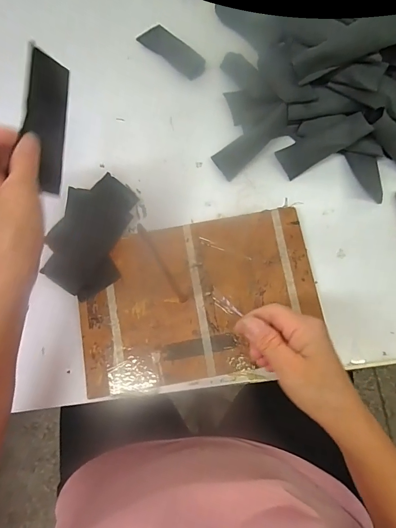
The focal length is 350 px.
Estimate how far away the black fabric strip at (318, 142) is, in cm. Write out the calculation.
Edge pixels: (279, 162), (362, 114)
Physical size ≈ 11.4 cm
Size in pixels = √((362 − 279)² + (162 − 114)²) = 96 px
Distance from the camera = focal length × physical size ÷ size in pixels = 350 × 11.4 ÷ 96 = 41.6 cm
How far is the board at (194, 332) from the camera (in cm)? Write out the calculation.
Edge pixels: (80, 328), (315, 286)
Physical size ≈ 27.7 cm
Size in pixels = √((315 − 80)² + (328 − 286)²) = 239 px
Distance from the camera = focal length × physical size ÷ size in pixels = 350 × 27.7 ÷ 239 = 40.6 cm
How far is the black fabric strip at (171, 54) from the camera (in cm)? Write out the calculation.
Edge pixels: (146, 31), (203, 73)
Physical size ≈ 9.8 cm
Size in pixels = √((203 − 146)² + (73 − 31)²) = 71 px
Distance from the camera = focal length × physical size ÷ size in pixels = 350 × 9.8 ÷ 71 = 48.3 cm
